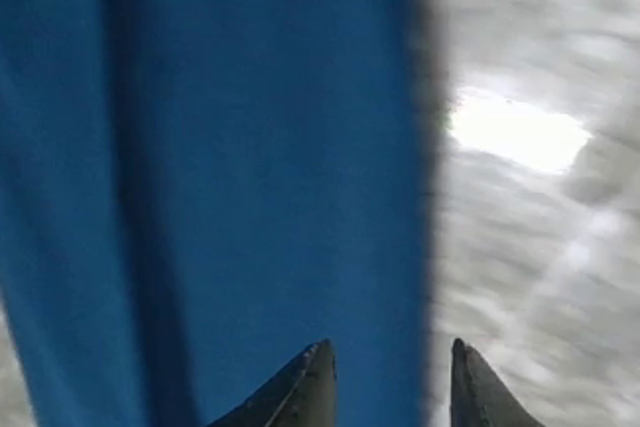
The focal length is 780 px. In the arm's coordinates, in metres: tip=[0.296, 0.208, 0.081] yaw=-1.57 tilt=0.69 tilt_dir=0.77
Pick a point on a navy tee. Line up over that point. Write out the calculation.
Navy tee: pixel (205, 95)
Spot straight below the gripper: (531, 248)
Gap right in the image ~ -0.103 m
Gap up in the image ~ 0.032 m
Image right, in the arm's axes = (cos(yaw), sin(yaw)) = (cos(-1.57), sin(-1.57)) = (0.001, -1.000)
Image up, in the arm's axes = (-sin(yaw), cos(yaw)) = (1.000, 0.001)
Move = gap right * image right + gap up * image up = -0.103 * (0.001, -1.000) + 0.032 * (1.000, 0.001) = (0.032, 0.103) m
Goal = tip + move = (0.296, 0.208) + (0.032, 0.103) = (0.328, 0.311) m
Distance to move = sqrt(0.032**2 + 0.103**2) = 0.108 m
Lined up before moving (within 0.02 m)? 0.108 >= 0.02, so no
